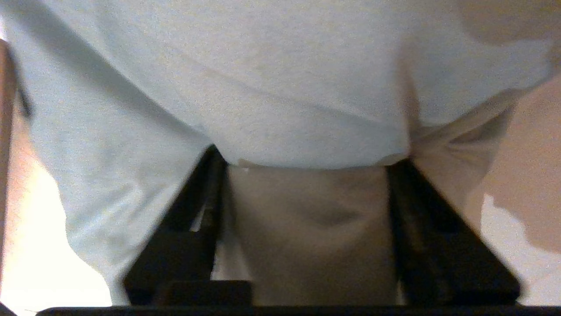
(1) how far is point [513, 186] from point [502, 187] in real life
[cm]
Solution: 0.5 cm.
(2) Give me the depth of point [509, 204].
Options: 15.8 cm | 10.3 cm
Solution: 15.8 cm
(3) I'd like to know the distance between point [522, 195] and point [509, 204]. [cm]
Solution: 0.8 cm.
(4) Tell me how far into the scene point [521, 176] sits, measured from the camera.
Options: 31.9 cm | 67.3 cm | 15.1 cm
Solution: 15.1 cm
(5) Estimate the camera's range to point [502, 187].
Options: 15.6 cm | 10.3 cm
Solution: 15.6 cm
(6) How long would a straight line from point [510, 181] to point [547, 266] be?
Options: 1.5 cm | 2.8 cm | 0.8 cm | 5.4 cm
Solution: 5.4 cm
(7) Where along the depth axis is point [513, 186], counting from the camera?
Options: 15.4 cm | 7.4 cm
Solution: 15.4 cm
